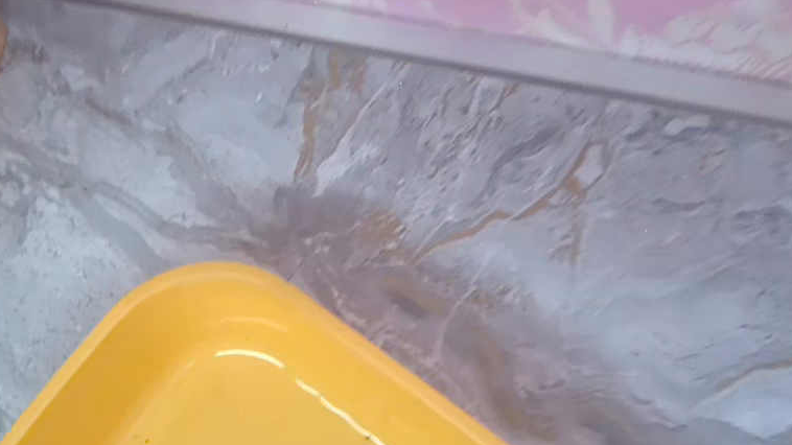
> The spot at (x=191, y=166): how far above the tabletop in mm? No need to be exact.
about 0 millimetres
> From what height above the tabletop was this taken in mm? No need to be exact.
about 311 millimetres
